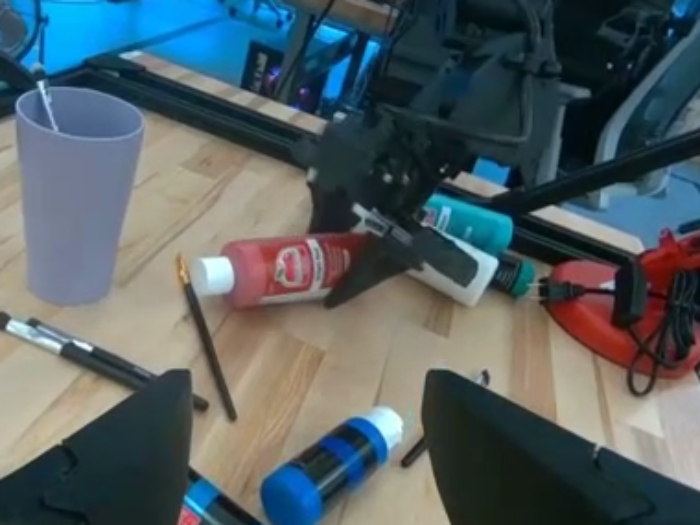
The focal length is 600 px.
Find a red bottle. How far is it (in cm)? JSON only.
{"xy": [284, 269], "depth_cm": 43.0}
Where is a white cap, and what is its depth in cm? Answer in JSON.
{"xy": [214, 279], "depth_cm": 41.2}
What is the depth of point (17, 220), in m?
0.48
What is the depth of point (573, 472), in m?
0.07
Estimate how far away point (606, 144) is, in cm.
176.7
